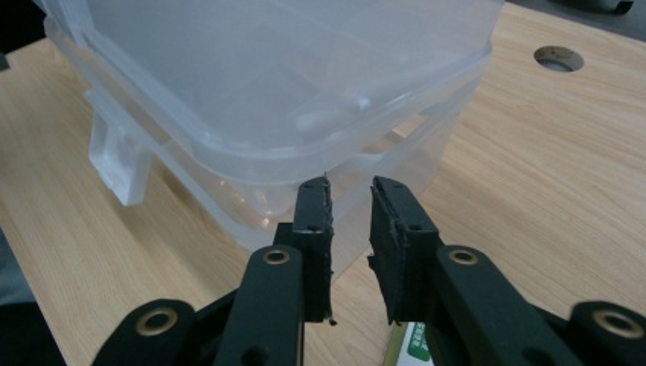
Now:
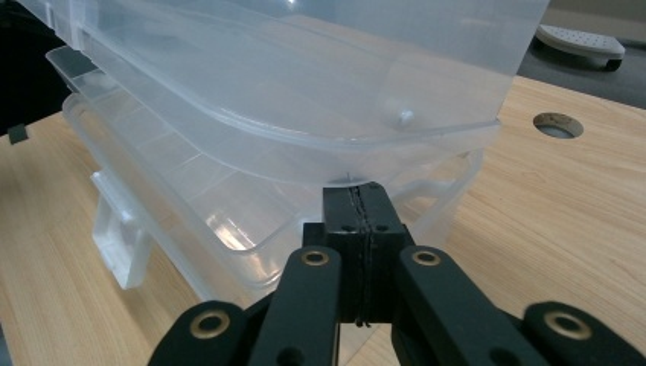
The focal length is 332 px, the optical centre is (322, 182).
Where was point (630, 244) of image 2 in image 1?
[613, 172]
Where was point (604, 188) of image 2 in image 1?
[596, 120]
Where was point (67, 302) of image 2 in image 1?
[71, 224]
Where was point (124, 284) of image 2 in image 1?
[125, 201]
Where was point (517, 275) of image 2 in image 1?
[503, 199]
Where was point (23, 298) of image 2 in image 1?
[27, 220]
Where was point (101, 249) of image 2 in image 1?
[99, 170]
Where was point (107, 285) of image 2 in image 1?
[108, 209]
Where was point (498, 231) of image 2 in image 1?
[489, 159]
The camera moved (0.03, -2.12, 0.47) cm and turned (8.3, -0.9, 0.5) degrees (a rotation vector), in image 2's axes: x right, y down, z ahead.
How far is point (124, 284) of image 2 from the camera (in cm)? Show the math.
In image 1: (125, 201)
Lens distortion: small
Without the rotation = (125, 201) rotated by (-8.3, 0.9, -0.5) degrees = (129, 251)
Shift in y = 251 − 284 = -33 px
Pixels from centre = 251 − 182 = 69 px
Depth = (focal length × move down − pixels from centre × move ahead) / shift = (332 × (-2.12) − 69 × 0.47) / (-33) = (-703.84 − 32.43) / (-33) = -736.27 / (-33) = 22.3 cm
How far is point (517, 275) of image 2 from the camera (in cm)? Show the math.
In image 1: (503, 199)
Lens distortion: small
Without the rotation = (503, 199) rotated by (-8.3, 0.9, -0.5) degrees = (514, 247)
Shift in y = 247 − 275 = -28 px
Pixels from centre = 247 − 182 = 65 px
Depth = (focal length × move down − pixels from centre × move ahead) / shift = (332 × (-2.12) − 65 × 0.47) / (-28) = (-703.84 − 30.55) / (-28) = -734.39 / (-28) = 26.2 cm
